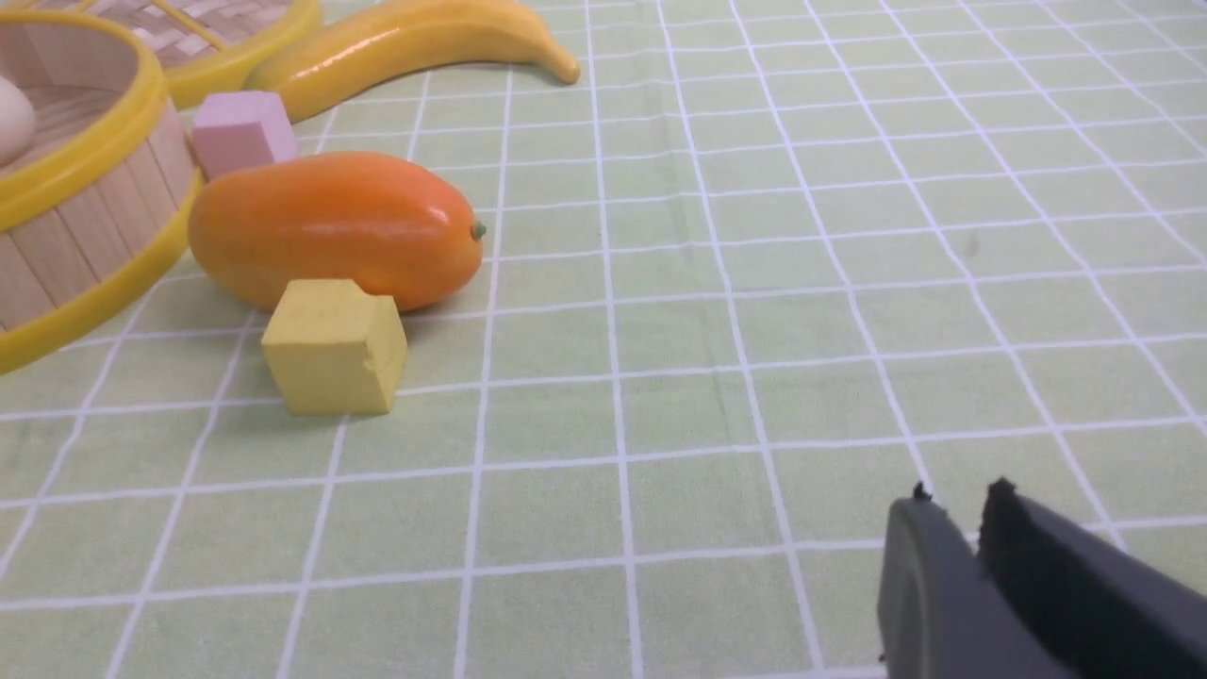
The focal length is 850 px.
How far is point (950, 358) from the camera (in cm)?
32.6
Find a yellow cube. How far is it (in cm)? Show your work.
Pixel: (335, 347)
Edge pixels: (261, 347), (406, 347)
Span in the image = 406 - 261 = 145 px
Actual span ≈ 5.3 cm
Depth = focal length × actual span / span in the image = 850 × 5.3 / 145 = 31.1 cm
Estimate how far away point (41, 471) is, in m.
0.307
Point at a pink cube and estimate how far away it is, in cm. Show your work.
Pixel: (243, 133)
Edge pixels: (194, 142), (288, 117)
Span in the image = √((288 - 194)² + (142 - 117)²) = 97 px
Actual span ≈ 4.6 cm
Depth = focal length × actual span / span in the image = 850 × 4.6 / 97 = 40.3 cm
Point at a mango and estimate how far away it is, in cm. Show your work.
Pixel: (335, 226)
Edge pixels: (188, 228), (483, 232)
Span in the image = √((483 - 188)² + (232 - 228)²) = 295 px
Actual span ≈ 11.6 cm
Depth = focal length × actual span / span in the image = 850 × 11.6 / 295 = 33.4 cm
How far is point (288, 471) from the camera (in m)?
0.299
